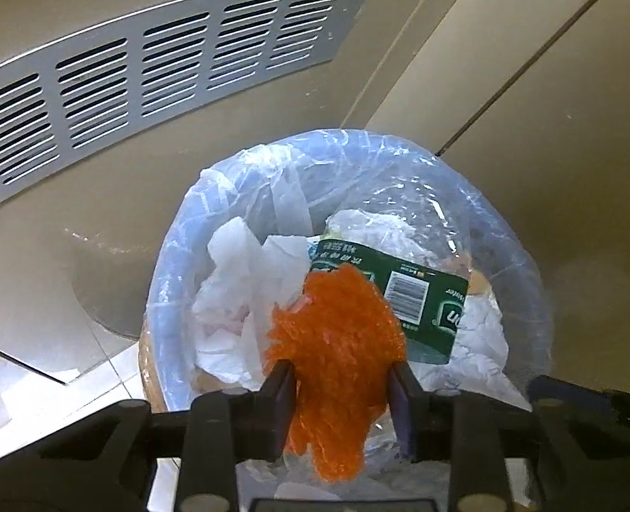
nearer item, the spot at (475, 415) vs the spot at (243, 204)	the spot at (475, 415)
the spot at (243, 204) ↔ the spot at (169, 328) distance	8.5 cm
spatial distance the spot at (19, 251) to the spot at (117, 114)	11.0 cm
